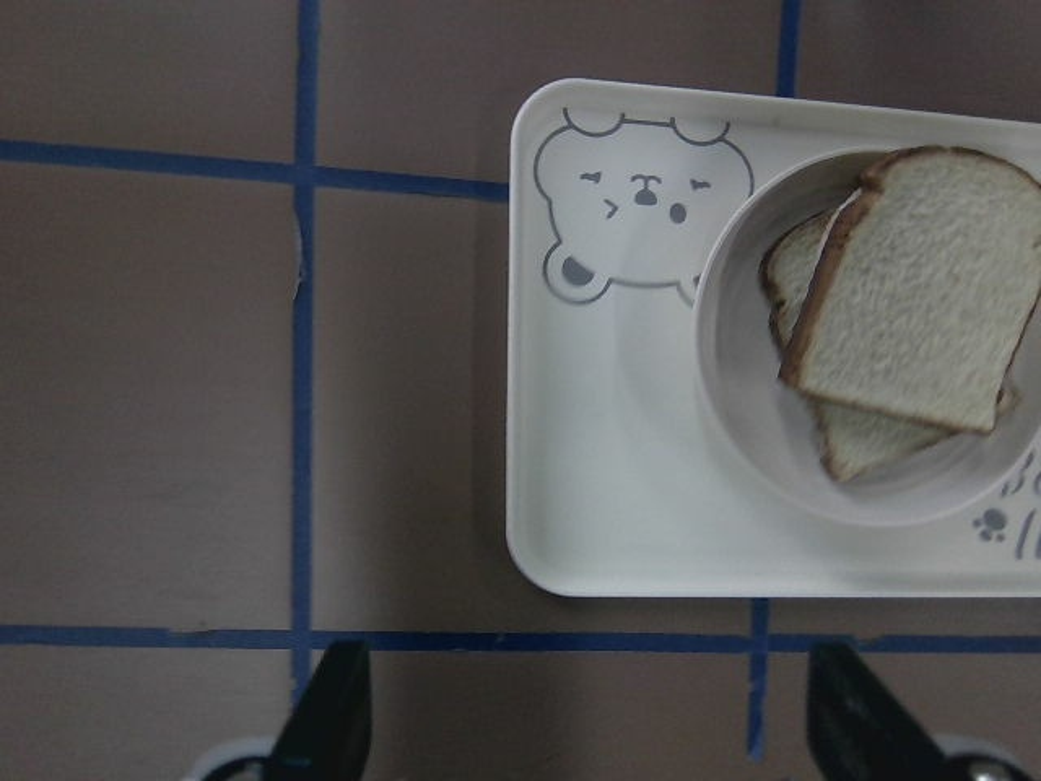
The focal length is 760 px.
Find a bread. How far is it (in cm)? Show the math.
Location: (919, 305)
Edges: (882, 411), (971, 149)
Apparent size = sqrt((971 - 882)**2 + (411 - 149)**2) = 277 px
Real size ~ 12.5 cm
Distance from the camera = focal length * real size / apparent size = 760 * 12.5 / 277 = 34.3 cm
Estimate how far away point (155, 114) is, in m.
0.339
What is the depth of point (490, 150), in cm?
36.4
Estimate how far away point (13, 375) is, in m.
0.331
